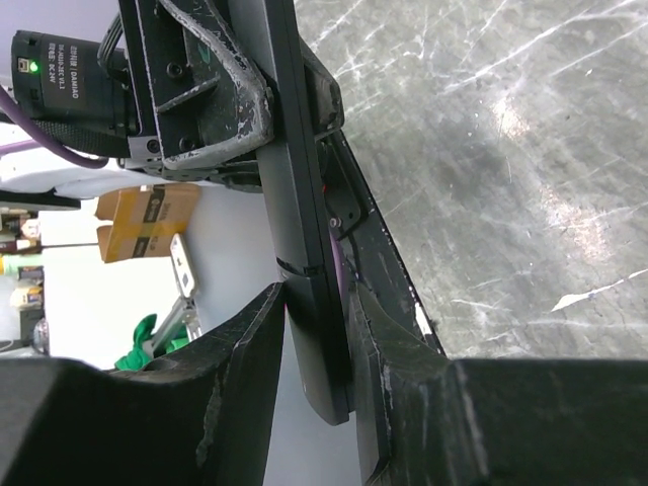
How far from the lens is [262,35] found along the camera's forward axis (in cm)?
11.1

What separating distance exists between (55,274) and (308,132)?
2489 millimetres

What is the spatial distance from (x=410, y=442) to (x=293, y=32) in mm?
105

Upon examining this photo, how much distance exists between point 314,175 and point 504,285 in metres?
0.237

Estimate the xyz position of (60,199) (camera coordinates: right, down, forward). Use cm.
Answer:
(-30.5, -4.6, 44.4)

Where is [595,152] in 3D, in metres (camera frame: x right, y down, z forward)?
(0.172, -0.057, 0.256)

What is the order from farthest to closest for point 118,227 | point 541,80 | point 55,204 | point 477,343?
point 118,227 → point 55,204 → point 477,343 → point 541,80

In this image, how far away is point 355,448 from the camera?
432 mm

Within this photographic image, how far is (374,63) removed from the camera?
406mm

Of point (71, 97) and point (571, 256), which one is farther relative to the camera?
point (571, 256)

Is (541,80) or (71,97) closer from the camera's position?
(71,97)

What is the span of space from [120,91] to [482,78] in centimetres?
26.1

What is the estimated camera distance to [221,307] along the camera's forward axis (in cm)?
68.5

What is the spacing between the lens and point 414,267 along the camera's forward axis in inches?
14.62

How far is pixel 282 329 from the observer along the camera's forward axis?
0.140 metres

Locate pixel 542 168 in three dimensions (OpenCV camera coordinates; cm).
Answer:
(15.0, -5.1, 28.2)

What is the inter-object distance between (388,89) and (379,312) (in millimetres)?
332

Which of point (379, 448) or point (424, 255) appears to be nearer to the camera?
point (379, 448)

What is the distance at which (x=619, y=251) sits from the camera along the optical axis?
0.247m

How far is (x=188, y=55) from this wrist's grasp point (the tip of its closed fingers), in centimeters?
10.9

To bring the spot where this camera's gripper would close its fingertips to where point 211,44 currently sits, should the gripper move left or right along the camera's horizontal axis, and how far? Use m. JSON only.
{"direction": "left", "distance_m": 0.032}

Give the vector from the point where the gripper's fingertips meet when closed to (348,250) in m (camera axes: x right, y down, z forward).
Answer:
(0.024, -0.008, 0.289)

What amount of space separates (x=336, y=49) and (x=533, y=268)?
0.320 metres

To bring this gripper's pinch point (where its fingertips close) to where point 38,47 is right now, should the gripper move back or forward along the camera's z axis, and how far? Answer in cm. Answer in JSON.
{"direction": "forward", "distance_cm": 5.9}

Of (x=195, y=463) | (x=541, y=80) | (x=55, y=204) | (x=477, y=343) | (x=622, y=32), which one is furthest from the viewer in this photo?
(x=55, y=204)

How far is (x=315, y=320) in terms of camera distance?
5.08 inches

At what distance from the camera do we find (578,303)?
0.872ft
